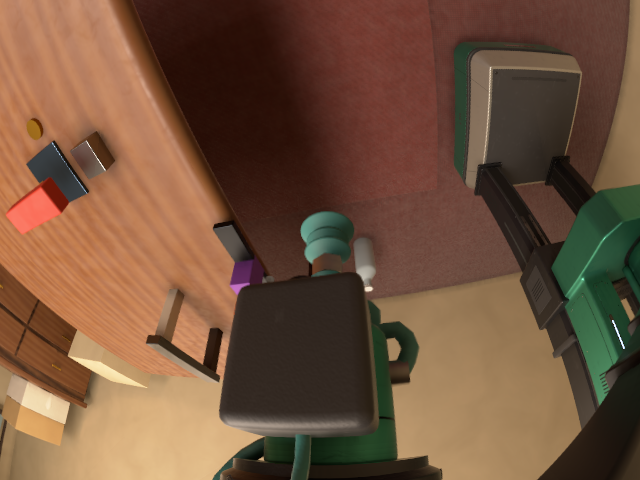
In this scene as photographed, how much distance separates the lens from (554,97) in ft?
2.22

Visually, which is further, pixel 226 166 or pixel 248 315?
pixel 226 166

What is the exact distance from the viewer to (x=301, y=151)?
3.780ft

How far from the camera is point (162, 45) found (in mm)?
786

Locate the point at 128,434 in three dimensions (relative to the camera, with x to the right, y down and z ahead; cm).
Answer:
(-148.9, 151.2, 156.2)

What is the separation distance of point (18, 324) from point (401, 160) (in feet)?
9.16

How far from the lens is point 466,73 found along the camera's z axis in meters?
0.74

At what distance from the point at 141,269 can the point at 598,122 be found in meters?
1.98

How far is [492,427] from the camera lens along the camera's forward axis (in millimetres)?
1198

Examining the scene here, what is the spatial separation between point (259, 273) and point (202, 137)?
823mm

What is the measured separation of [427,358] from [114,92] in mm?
1863

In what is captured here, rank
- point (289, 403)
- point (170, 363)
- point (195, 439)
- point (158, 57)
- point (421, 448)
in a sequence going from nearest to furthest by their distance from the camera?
point (289, 403) < point (158, 57) < point (170, 363) < point (421, 448) < point (195, 439)

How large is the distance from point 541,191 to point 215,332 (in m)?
1.68

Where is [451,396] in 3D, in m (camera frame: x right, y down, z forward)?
(0.762, 0.907, 1.403)

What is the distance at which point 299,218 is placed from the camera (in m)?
1.44

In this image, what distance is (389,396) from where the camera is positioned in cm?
7.5

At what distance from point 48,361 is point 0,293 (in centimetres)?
67.4

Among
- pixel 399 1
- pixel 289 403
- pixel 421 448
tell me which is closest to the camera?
pixel 289 403

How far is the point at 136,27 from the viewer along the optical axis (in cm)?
24.4

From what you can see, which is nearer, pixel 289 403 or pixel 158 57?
pixel 289 403

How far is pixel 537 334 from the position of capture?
1.46 m

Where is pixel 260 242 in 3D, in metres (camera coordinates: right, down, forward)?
(-0.324, 0.014, 1.566)

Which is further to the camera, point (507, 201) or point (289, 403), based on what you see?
point (507, 201)
